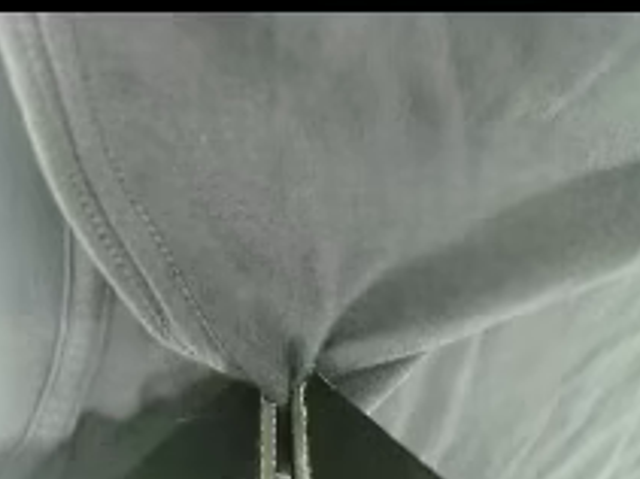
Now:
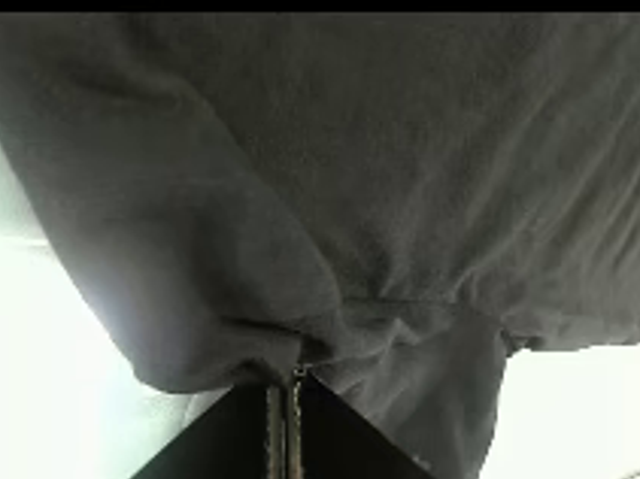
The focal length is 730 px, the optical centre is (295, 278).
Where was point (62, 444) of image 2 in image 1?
out of view
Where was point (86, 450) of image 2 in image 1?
out of view
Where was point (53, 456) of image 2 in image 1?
out of view
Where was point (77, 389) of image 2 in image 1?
out of view
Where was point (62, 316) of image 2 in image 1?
out of view
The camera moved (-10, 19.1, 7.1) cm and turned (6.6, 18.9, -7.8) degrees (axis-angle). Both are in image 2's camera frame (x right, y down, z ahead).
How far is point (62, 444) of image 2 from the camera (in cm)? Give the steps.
Match in image 1: out of view, so can't triangulate
Depth ≈ 19.4 cm
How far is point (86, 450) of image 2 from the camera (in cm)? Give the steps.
Match in image 1: out of view, so can't triangulate
Depth ≈ 20.0 cm
